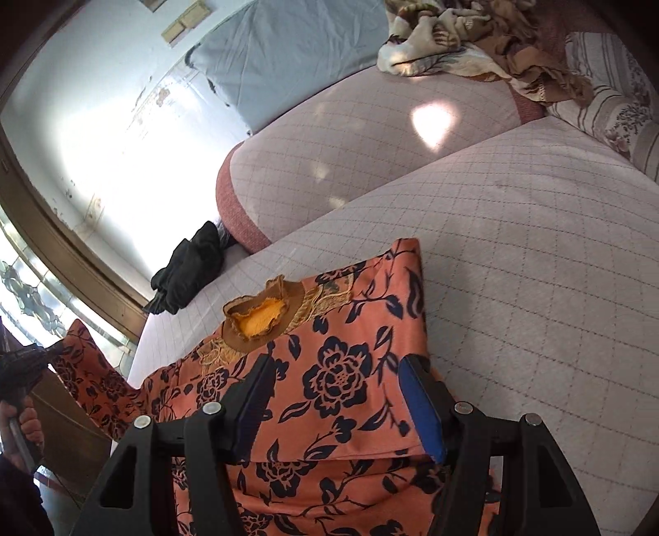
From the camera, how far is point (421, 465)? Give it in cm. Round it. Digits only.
13
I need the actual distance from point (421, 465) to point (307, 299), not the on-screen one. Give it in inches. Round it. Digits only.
9
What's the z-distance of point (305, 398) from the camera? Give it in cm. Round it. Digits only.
23
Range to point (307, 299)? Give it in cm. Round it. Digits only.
32
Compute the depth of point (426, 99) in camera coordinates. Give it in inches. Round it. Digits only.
14
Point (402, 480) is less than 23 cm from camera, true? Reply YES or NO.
YES
